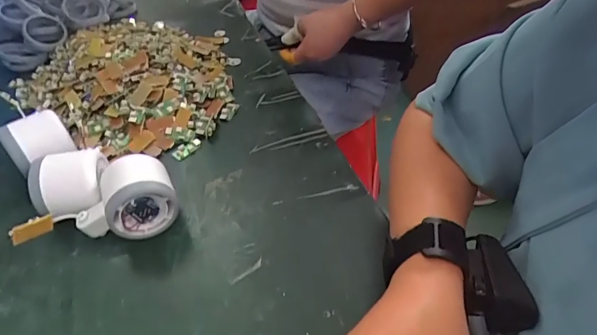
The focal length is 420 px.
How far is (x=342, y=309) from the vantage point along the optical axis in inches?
12.24

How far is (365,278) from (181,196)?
188 mm

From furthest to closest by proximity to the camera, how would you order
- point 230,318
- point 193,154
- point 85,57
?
1. point 85,57
2. point 193,154
3. point 230,318

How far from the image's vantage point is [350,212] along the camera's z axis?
0.377 m

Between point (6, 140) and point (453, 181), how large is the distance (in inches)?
16.02

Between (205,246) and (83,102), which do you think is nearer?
(205,246)

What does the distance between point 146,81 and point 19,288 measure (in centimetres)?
25.2

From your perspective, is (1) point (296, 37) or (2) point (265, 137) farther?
(1) point (296, 37)

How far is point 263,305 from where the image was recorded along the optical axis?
31.8 centimetres

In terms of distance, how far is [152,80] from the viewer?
49.0 cm

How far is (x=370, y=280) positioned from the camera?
32.3cm

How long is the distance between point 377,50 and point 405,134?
1.513ft

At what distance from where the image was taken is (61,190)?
36.9 centimetres

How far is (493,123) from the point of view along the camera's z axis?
0.319 meters

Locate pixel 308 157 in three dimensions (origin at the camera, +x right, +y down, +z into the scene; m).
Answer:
(0.010, -0.011, 0.440)

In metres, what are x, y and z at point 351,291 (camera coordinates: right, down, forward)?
(0.041, 0.096, 0.320)

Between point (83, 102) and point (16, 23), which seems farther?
point (16, 23)

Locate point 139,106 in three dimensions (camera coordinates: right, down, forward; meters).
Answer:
(-0.180, -0.069, 0.470)

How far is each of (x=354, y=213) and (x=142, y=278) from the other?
18.7 centimetres

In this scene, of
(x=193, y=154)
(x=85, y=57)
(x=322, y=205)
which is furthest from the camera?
(x=85, y=57)

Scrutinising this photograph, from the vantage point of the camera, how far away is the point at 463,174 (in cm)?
33.5

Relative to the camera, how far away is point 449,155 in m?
0.346

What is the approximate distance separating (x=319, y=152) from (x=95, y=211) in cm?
22.1
